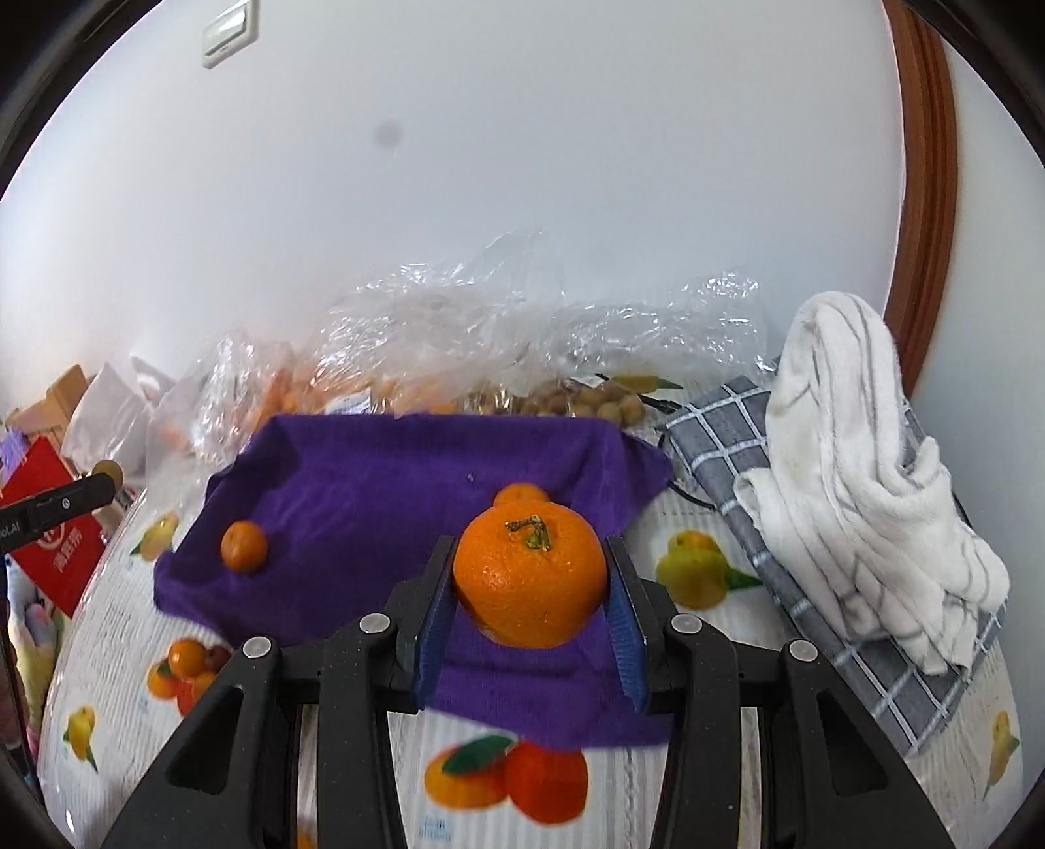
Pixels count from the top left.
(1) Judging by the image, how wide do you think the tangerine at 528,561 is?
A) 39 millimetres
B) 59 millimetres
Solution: A)
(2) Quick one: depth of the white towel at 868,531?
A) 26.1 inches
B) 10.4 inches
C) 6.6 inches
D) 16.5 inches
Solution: C)
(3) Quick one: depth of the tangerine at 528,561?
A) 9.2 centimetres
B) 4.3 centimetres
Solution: A)
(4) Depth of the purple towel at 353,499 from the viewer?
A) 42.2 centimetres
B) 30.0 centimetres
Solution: B)
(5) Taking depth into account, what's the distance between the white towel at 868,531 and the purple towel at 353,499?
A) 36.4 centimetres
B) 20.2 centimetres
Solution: A)
